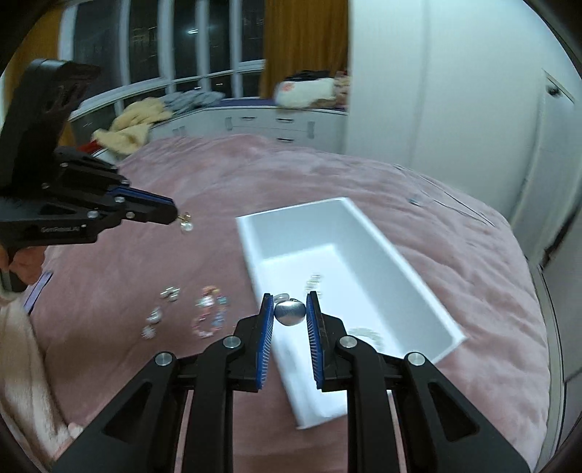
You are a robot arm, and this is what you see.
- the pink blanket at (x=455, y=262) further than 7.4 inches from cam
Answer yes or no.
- yes
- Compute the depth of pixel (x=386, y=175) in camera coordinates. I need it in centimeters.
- ~61.5 centimeters
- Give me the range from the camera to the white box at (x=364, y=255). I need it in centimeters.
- ~32.8 centimeters
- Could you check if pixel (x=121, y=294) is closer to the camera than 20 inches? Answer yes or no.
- yes
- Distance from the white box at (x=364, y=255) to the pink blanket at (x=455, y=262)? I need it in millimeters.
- ~223 millimeters
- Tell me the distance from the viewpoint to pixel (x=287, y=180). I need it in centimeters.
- ~58.7 centimeters
